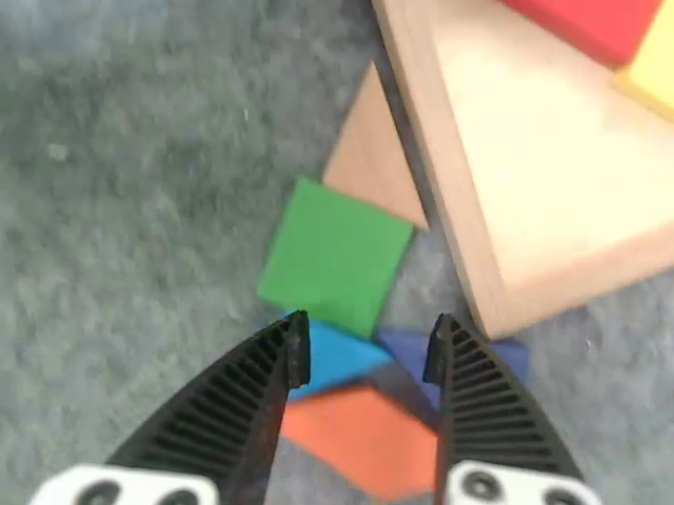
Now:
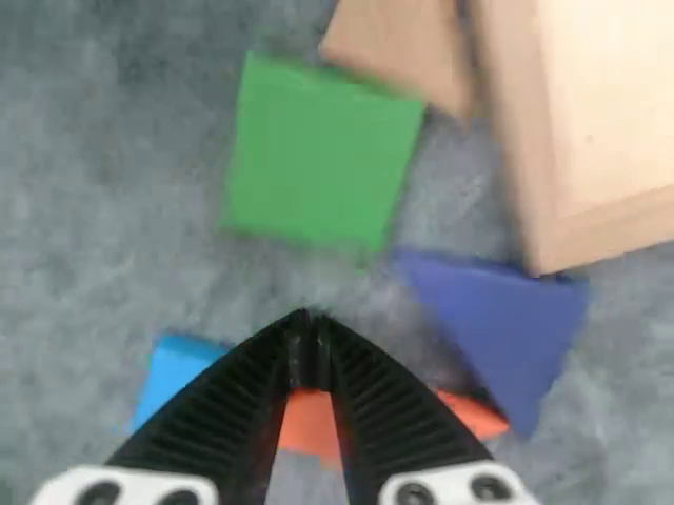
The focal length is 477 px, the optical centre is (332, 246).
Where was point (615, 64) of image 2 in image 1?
[525, 181]
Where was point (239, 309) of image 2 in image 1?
hidden
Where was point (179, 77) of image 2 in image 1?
[221, 209]
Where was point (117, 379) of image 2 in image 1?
hidden
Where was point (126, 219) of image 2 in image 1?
[178, 315]
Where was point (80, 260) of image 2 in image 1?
[140, 351]
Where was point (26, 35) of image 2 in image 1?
[111, 186]
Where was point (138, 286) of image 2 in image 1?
[185, 369]
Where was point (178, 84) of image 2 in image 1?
[221, 214]
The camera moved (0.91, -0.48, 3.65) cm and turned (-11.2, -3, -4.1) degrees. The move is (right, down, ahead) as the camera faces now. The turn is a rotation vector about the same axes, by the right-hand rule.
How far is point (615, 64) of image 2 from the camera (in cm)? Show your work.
In image 1: (525, 181)
Lens distortion: small
Without the rotation = (525, 181) rotated by (11.2, 3, 4.1) degrees = (572, 96)
Parallax in x = 572 - 615 = -43 px
Pixels from centre = 572 - 332 = 240 px
Depth = (focal length * move right - pixels from centre * move ahead) / parallax = (477 * 0.91 - 240 * 3.65) / (-43) = (434.07 - 876) / (-43) = -441.93 / (-43) = 10.3 cm
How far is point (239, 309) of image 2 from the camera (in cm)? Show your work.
In image 1: hidden, so can't triangulate
Depth ~ 12.4 cm
